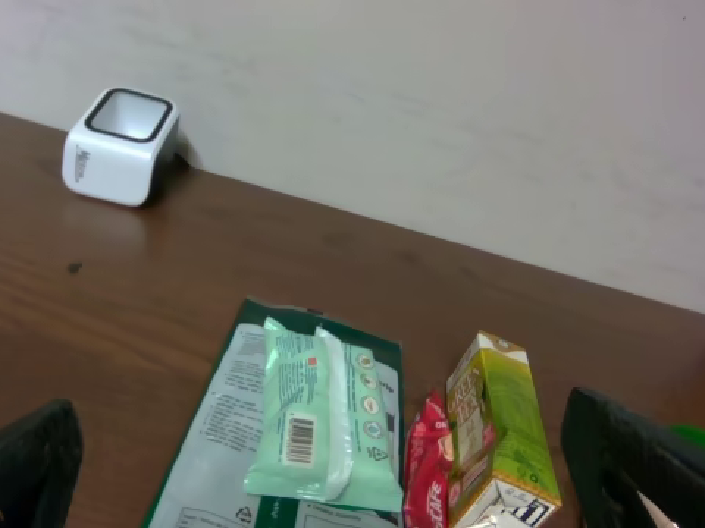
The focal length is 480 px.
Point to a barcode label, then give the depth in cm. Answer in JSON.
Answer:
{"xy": [304, 434], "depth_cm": 26.1}

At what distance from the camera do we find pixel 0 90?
0.566 meters

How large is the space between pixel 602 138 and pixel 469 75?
0.572ft

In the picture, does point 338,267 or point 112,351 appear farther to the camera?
point 338,267

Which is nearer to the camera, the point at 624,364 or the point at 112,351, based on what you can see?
the point at 112,351

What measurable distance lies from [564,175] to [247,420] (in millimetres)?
487

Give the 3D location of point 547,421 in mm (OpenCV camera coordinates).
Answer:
(153, 125, 389)

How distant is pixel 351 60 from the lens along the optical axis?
21.15 inches

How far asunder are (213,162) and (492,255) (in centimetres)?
38.4

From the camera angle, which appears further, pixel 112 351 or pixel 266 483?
pixel 112 351

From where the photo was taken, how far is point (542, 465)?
0.264 meters

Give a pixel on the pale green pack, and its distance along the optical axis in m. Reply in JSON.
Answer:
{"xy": [320, 385], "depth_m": 0.290}

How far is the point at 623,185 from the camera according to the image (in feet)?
1.962

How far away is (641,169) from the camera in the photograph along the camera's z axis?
58.8cm

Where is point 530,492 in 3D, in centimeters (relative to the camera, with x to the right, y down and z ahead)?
(9.0, 11.7, 25.0)

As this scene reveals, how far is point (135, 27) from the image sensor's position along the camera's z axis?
0.527 m

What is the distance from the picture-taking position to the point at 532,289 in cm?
59.1

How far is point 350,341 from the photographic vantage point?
0.394 m

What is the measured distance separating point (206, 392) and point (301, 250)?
0.225 meters
